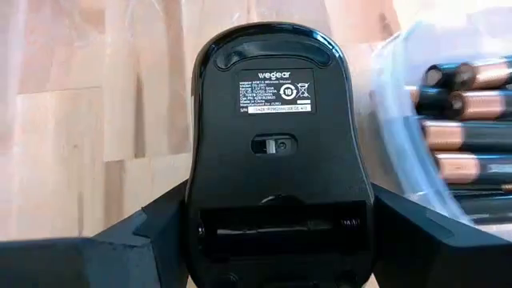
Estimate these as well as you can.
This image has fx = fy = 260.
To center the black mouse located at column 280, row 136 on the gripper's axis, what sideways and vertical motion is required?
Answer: Shift it 0.3 cm to the left and 3.0 cm up.
